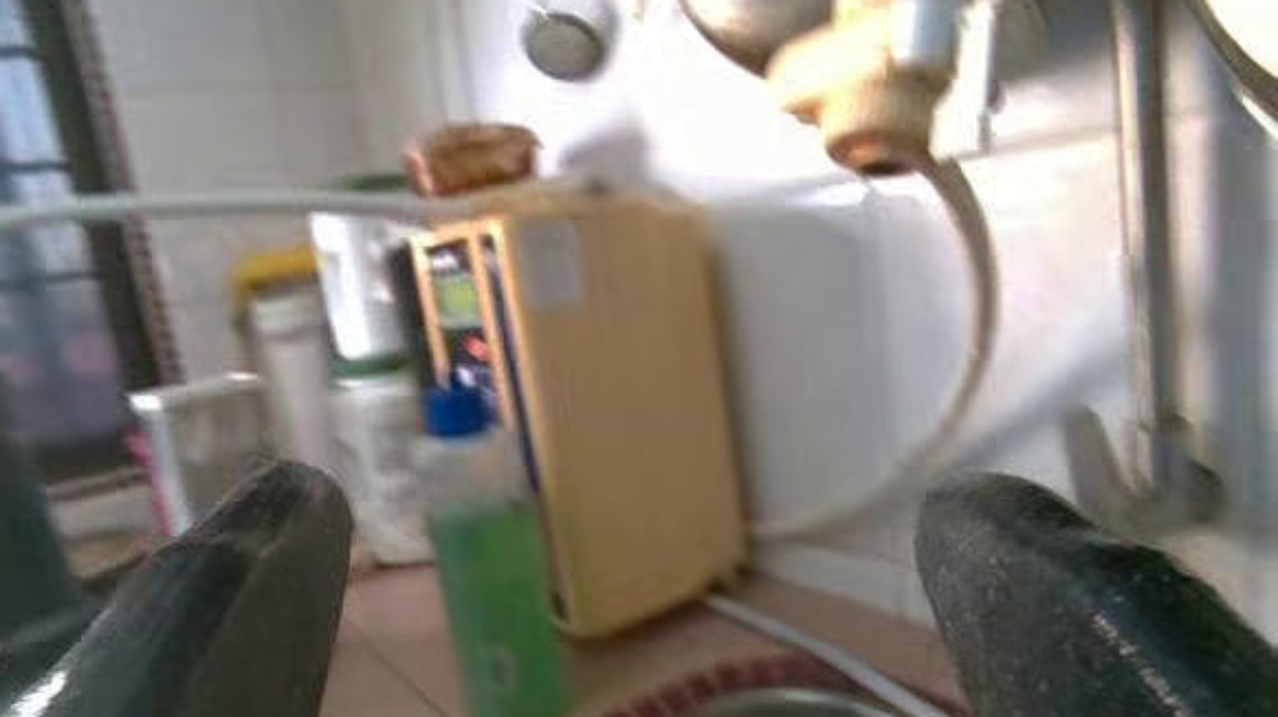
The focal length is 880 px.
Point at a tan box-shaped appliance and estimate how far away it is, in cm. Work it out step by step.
Position in the image: (570, 306)
Edge pixels: (551, 197), (622, 624)
Size in pixels = sqrt((622 - 551)^2 + (624 - 197)^2) = 433 px
Physical size: about 27.2 cm
Distance = focal length * physical size / size in pixels = 880 * 27.2 / 433 = 55.3 cm
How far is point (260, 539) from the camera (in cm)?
7.7
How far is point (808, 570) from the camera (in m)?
0.622
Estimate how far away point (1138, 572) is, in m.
0.071
